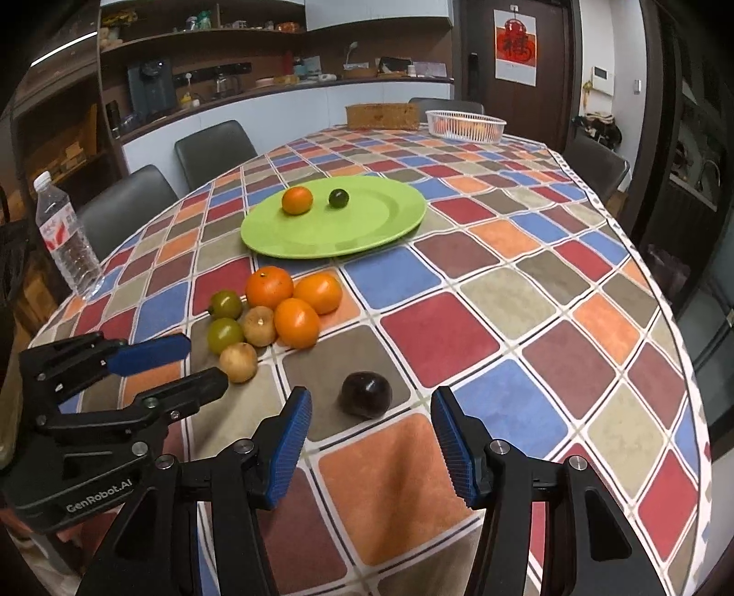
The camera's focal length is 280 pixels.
Prompt: Distance of the spot at pixel [583, 223] from the lens in inches?
Response: 12.9

Prompt: I need to know which is nearer the camera, the spot at pixel [398, 74] or the spot at pixel [599, 261].
Response: spot at pixel [599, 261]

Prompt: How much larger is the depth of the spot at pixel [188, 366] than that of the spot at pixel [368, 418] in inches?
Response: 1.2

Prompt: what depth is the spot at pixel [398, 527] at
(Unit: inches)
Response: 4.4

Prompt: Estimate the true distance between the spot at pixel [599, 261] and the spot at pixel [188, 366]. (Unit: inches)
Response: 17.4

Prompt: What's the z-distance of the spot at pixel [397, 534] from the camera in inches?
Response: 4.3

Prompt: What is the Euclidean distance between the spot at pixel [368, 418] and the spot at pixel [583, 223] in inches?
Response: 16.5

